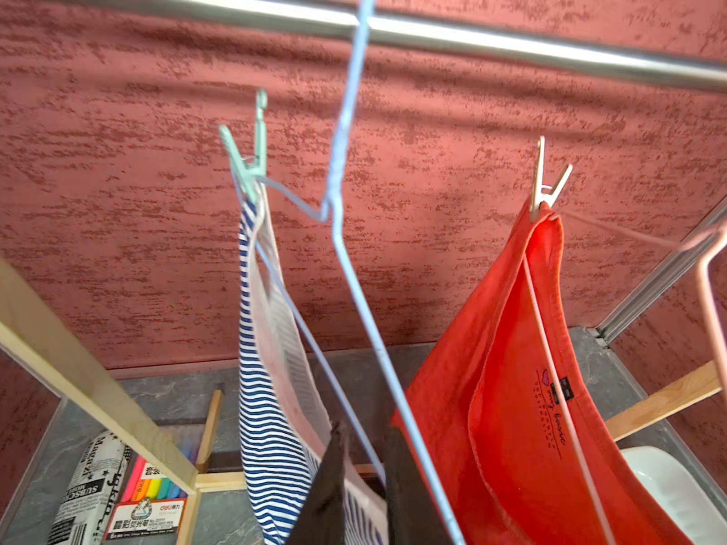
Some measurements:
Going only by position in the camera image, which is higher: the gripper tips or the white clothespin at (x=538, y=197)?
the white clothespin at (x=538, y=197)
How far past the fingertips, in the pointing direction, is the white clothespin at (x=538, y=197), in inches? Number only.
9.3
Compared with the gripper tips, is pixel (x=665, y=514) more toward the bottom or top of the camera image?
bottom
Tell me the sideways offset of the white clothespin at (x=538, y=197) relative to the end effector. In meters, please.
right: 0.168
